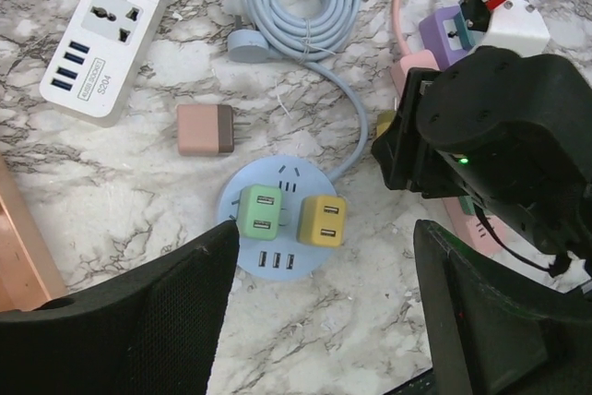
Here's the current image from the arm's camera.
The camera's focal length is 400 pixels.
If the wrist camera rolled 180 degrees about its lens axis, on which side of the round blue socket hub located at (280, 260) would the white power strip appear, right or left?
right
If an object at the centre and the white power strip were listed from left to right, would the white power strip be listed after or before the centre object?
before
